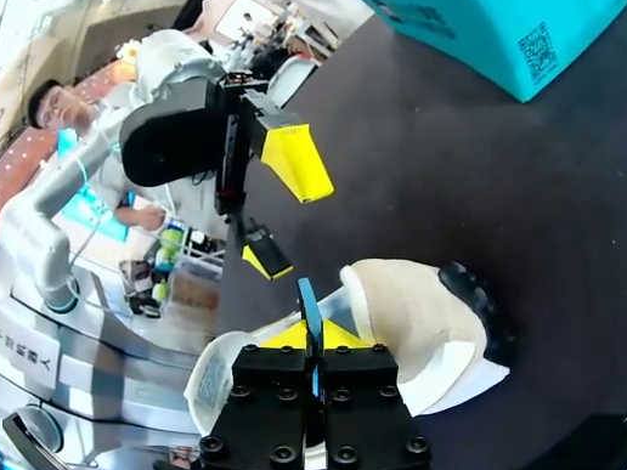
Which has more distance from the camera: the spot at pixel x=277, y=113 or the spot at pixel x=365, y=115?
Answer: The spot at pixel x=365, y=115, it's more distant.
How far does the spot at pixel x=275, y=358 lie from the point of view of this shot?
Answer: 7.8 centimetres or so.
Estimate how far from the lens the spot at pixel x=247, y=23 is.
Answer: About 390.1 centimetres.
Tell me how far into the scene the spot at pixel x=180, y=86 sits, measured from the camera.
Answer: The depth is 17.4 centimetres.
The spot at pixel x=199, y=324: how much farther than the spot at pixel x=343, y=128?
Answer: About 168.0 centimetres further away.
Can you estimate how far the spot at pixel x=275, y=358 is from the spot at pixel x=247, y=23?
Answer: Roughly 606.1 centimetres.
